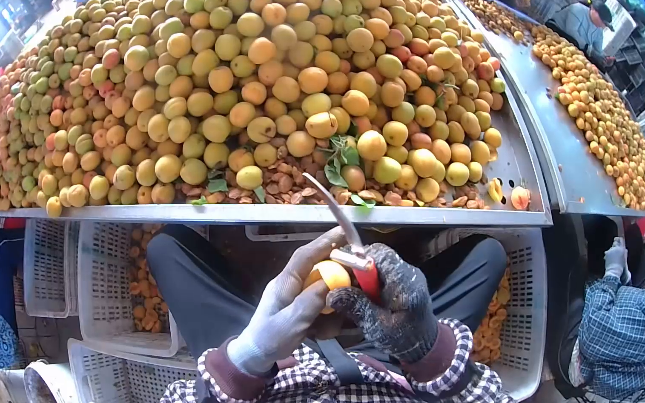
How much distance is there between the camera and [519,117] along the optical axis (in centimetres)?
47.9

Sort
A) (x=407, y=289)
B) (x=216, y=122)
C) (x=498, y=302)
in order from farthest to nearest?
(x=498, y=302) > (x=216, y=122) > (x=407, y=289)

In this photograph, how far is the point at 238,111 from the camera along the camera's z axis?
37.6cm

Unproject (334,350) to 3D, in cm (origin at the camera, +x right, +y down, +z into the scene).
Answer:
(2.0, 22.1, 34.4)

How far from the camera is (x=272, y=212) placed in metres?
0.36

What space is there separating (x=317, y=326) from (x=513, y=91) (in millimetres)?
716

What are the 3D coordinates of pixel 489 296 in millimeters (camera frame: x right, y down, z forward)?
(283, 152, 352)

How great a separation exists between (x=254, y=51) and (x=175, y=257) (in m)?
0.34

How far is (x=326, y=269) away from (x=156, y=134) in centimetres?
36.8

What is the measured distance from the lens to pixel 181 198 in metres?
0.40

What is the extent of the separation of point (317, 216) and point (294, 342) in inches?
7.69

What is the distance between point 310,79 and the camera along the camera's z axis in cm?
38.4

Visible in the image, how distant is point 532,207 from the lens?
0.44 m

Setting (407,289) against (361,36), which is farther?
(361,36)

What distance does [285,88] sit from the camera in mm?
395

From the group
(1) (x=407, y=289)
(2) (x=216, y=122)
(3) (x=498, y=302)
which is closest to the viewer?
(1) (x=407, y=289)

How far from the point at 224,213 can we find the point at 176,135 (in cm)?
15.5

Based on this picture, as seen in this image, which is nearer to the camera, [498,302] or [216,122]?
[216,122]

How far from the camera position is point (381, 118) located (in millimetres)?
451

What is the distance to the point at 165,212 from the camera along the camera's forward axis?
358 millimetres

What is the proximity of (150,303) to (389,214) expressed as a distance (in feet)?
2.69

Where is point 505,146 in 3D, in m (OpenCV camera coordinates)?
(0.433, -0.137, 0.500)
